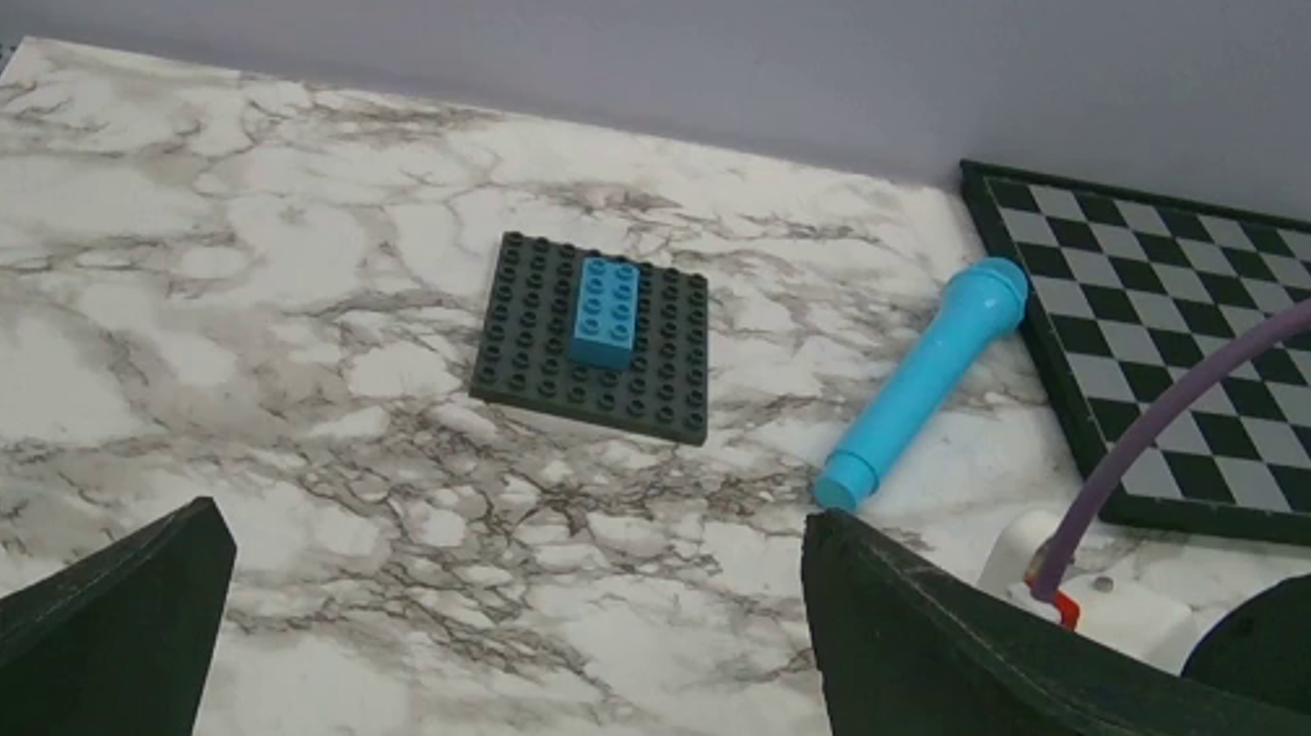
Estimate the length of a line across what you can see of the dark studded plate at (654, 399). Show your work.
Real size ≈ 12.6 cm
Opposite edges: (488, 313), (706, 361)
Size in pixels = √((706 - 488)² + (361 - 313)²) = 223 px
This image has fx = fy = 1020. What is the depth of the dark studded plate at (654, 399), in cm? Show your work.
Depth = focal length × real size / size in pixels = 1020 × 12.6 / 223 = 57.6 cm
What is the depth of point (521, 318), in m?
0.57
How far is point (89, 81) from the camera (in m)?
0.64
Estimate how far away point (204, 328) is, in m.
0.53
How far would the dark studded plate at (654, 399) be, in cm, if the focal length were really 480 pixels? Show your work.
Depth = focal length × real size / size in pixels = 480 × 12.6 / 223 = 27.1 cm
